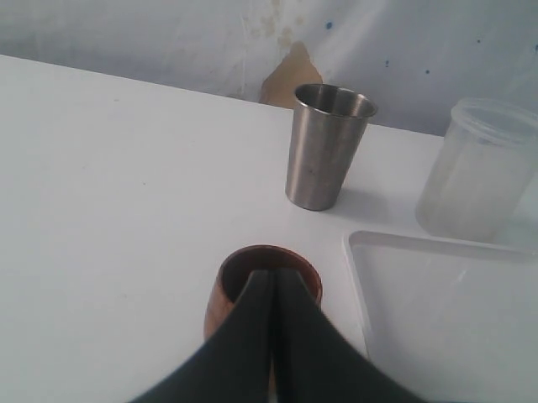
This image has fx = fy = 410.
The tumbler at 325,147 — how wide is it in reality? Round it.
7 centimetres
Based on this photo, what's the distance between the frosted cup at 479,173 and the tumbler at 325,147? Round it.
16 centimetres
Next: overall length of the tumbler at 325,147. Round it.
14 centimetres
